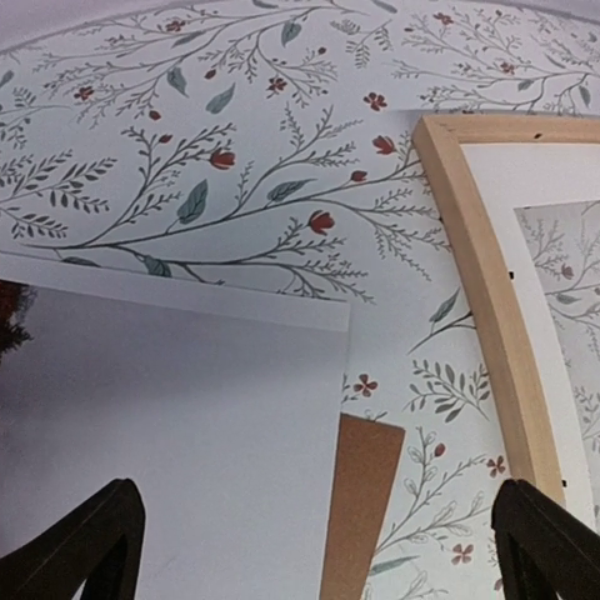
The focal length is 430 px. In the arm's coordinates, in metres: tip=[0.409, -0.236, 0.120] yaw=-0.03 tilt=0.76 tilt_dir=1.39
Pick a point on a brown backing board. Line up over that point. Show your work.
Brown backing board: pixel (369, 446)
Spot straight below the gripper: (287, 464)
Error right in the picture ≈ 0.043 m
Error up in the picture ≈ 0.008 m
Picture right, in the arm's axes = (cos(yaw), sin(yaw)) = (cos(-0.03), sin(-0.03)) = (1.000, -0.030)
Picture up, in the arm's axes = (-sin(yaw), cos(yaw)) = (0.030, 1.000)
Move = error right · picture right + error up · picture up = 0.043 · (1.000, -0.030) + 0.008 · (0.030, 1.000) = (0.043, 0.007) m
Target = tip + move = (0.409, -0.236) + (0.043, 0.007) = (0.452, -0.229) m
Distance to move = √(0.043² + 0.007²) = 0.044 m
Lined up already (within 0.02 m)? 0.044 ≥ 0.02, so no
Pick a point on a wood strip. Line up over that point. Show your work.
Wood strip: pixel (489, 290)
Spot straight below the gripper: (287, 464)
Error right in the picture ≈ 0.107 m
Error up in the picture ≈ 0.088 m
Picture right, in the arm's axes = (cos(yaw), sin(yaw)) = (cos(-0.03), sin(-0.03)) = (1.000, -0.030)
Picture up, in the arm's axes = (-sin(yaw), cos(yaw)) = (0.030, 1.000)
Move = error right · picture right + error up · picture up = 0.107 · (1.000, -0.030) + 0.088 · (0.030, 1.000) = (0.110, 0.085) m
Target = tip + move = (0.409, -0.236) + (0.110, 0.085) = (0.519, -0.151) m
Distance to move = √(0.110² + 0.085²) = 0.139 m
Lined up already (within 0.02 m)? 0.139 ≥ 0.02, so no
